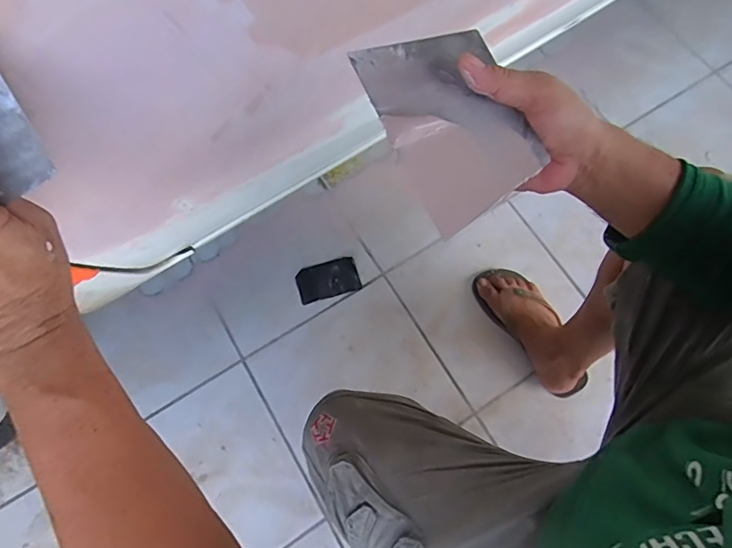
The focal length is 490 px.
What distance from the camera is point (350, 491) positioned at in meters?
0.59

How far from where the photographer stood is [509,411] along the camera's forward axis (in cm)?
85.5

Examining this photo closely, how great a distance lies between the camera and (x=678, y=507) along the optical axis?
0.31m

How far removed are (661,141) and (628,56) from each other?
19.6 cm

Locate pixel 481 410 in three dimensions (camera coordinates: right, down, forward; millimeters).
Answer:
(202, 237, 859)

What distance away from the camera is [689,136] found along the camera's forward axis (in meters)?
0.96

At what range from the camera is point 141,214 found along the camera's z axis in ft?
1.68

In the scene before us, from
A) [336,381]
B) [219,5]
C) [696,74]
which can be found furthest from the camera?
[696,74]

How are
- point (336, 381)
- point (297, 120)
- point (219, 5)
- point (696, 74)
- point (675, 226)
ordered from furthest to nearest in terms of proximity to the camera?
point (696, 74) > point (336, 381) > point (297, 120) > point (675, 226) > point (219, 5)

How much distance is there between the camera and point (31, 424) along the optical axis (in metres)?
0.30

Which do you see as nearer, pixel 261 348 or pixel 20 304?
pixel 20 304

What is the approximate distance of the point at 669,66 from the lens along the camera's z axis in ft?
3.28

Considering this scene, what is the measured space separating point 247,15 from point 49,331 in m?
0.26

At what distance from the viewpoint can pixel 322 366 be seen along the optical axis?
0.86 meters

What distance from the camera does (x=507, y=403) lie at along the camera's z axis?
0.86 metres

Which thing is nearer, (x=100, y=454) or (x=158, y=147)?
(x=100, y=454)

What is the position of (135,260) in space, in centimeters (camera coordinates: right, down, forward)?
(-27.4, -1.7, 58.8)

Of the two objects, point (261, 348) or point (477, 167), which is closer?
point (477, 167)

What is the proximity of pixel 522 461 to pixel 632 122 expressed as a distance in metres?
0.77

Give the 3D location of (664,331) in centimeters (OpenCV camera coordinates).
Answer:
(29.7, 5.6, 47.8)

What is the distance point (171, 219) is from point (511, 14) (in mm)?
467

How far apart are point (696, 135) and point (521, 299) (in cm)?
53.4

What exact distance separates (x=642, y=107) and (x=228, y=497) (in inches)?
43.27
